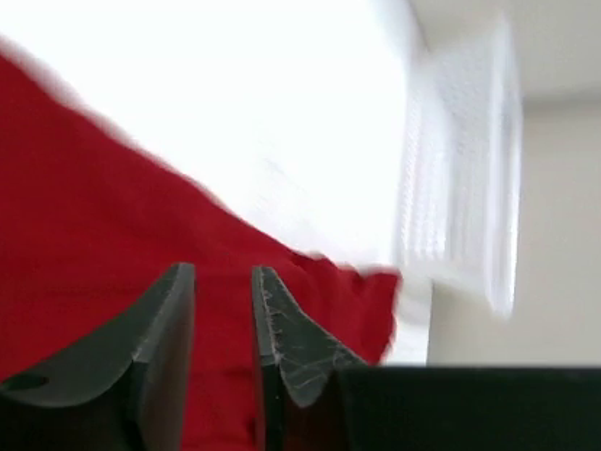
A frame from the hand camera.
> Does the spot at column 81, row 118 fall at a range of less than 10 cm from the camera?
nope
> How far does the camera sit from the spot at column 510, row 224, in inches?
About 31.7 in from the camera.
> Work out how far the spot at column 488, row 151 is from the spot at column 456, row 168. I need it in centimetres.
Approximately 4.1 cm.
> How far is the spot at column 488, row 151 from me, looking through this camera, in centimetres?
Maybe 66.3 cm.
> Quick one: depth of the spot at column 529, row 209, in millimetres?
I'd say 878 mm.
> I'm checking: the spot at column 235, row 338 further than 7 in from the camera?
yep
